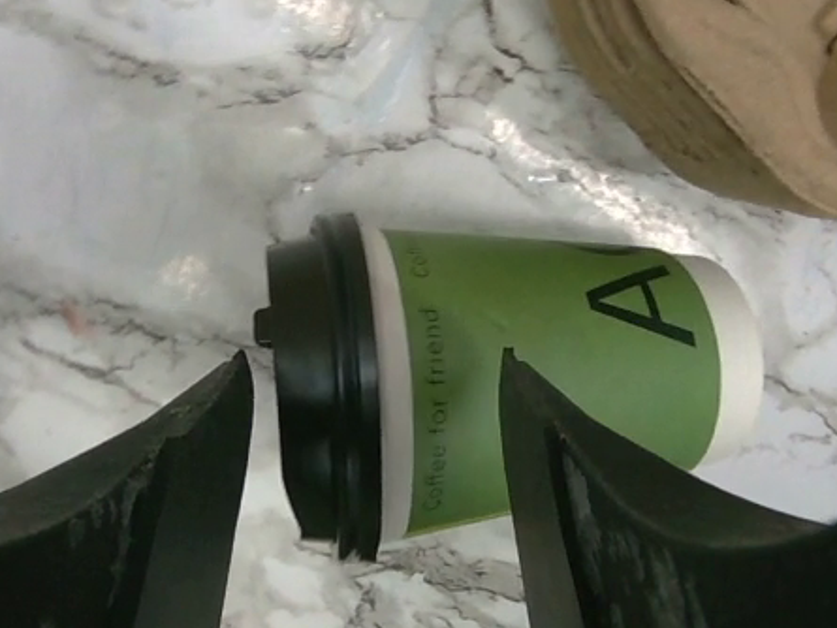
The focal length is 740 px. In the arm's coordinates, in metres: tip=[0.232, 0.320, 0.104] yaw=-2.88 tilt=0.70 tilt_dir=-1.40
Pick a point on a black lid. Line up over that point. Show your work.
Black lid: at (316, 324)
Where the gripper would land: (373, 374)
Gap right in the image ~ -0.012 m
Gap up in the image ~ 0.010 m
Image right, in the arm's axes = (cos(yaw), sin(yaw)) = (cos(-2.88), sin(-2.88)) = (-0.966, -0.259)
Image up, in the arm's axes = (-sin(yaw), cos(yaw)) = (0.259, -0.966)
Move = gap right * image right + gap up * image up = -0.012 * (-0.966, -0.259) + 0.010 * (0.259, -0.966) = (0.014, -0.007) m
Goal = tip + move = (0.232, 0.320) + (0.014, -0.007) = (0.246, 0.313) m
Distance to move = sqrt(0.014**2 + (-0.007)**2) = 0.016 m
Already lined up (within 0.02 m)? 0.016 < 0.02, so yes
